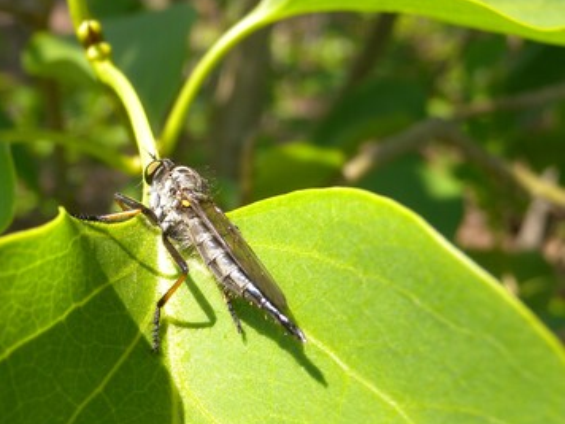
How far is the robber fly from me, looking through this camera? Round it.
around 0.08 m

